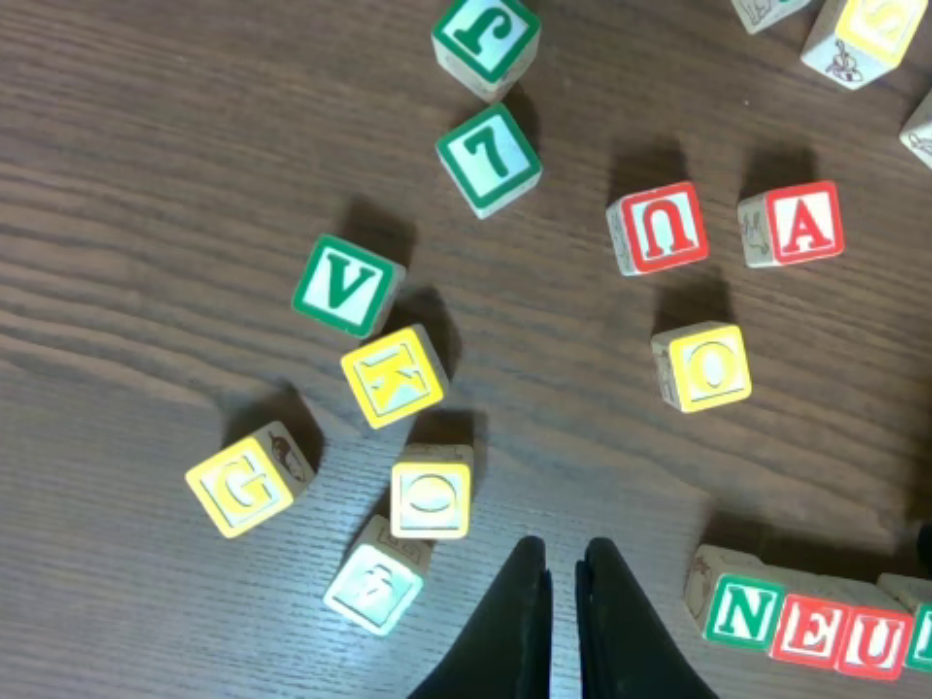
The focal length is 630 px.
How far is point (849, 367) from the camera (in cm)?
28.6
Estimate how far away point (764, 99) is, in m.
0.27
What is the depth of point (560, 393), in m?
0.27
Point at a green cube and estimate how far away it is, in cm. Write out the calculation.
Pixel: (346, 290)
Endpoints: (306, 269), (388, 305)
Size in pixels = √((388 - 306)² + (305 - 269)²) = 90 px
Real size ≈ 3.2 cm
Depth = focal length · real size / size in pixels = 630 · 3.2 / 90 = 22.4 cm
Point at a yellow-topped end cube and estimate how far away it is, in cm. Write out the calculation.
Pixel: (251, 478)
Endpoints: (231, 447), (273, 515)
Size in pixels = √((273 - 231)² + (515 - 447)²) = 80 px
Real size ≈ 3.0 cm
Depth = focal length · real size / size in pixels = 630 · 3.0 / 80 = 23.6 cm
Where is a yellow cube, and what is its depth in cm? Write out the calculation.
Pixel: (393, 369)
Endpoints: (354, 395), (437, 357)
Size in pixels = √((437 - 354)² + (395 - 357)²) = 91 px
Real size ≈ 3.4 cm
Depth = focal length · real size / size in pixels = 630 · 3.4 / 91 = 23.5 cm
